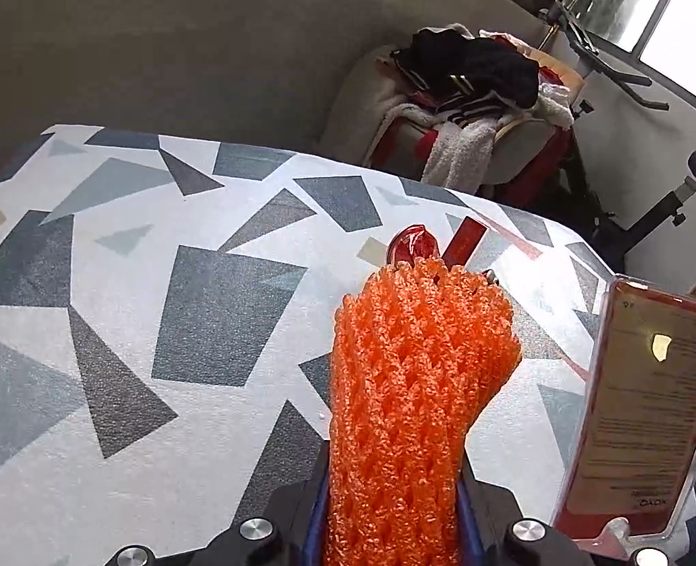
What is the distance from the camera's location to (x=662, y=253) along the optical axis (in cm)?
125.1

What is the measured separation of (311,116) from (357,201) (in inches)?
35.57

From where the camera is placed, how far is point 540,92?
102.6 cm

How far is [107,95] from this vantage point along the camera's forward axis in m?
0.87

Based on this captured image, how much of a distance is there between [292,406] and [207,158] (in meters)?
0.38

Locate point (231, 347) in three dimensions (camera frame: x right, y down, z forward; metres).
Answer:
(-0.083, 0.043, 0.288)

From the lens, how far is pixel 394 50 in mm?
1171

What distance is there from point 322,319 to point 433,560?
0.27 metres

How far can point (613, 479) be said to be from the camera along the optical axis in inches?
7.25

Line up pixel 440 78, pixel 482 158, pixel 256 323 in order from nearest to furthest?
1. pixel 256 323
2. pixel 482 158
3. pixel 440 78

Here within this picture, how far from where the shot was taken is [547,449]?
28.8cm

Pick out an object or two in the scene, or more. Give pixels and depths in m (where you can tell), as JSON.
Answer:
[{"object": "orange foam fruit net", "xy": [412, 436]}, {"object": "patterned table", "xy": [86, 332], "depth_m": 0.257}]

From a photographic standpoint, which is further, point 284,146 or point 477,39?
point 284,146

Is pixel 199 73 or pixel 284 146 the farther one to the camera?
pixel 284 146

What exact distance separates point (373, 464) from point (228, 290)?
268 millimetres

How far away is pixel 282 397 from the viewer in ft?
0.88

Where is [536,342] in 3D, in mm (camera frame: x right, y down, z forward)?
(192, 58, 395)

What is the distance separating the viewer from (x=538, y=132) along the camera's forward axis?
3.456 feet
